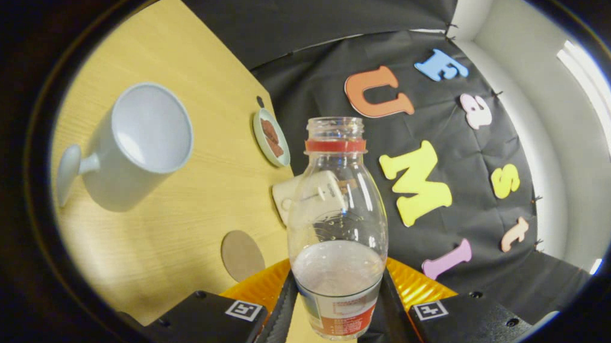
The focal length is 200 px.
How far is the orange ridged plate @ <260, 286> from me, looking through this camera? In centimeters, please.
9.5cm.
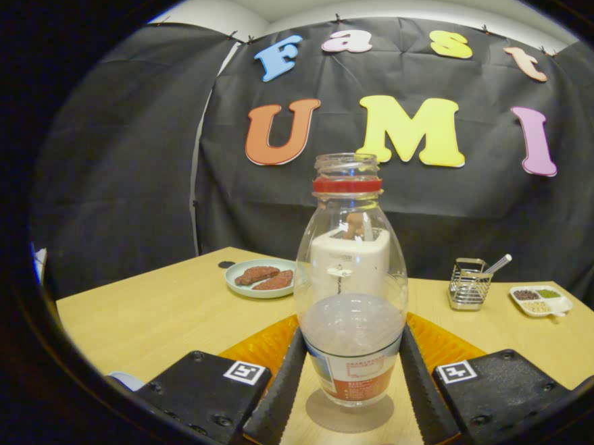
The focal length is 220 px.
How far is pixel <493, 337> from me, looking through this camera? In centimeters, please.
19.3cm.
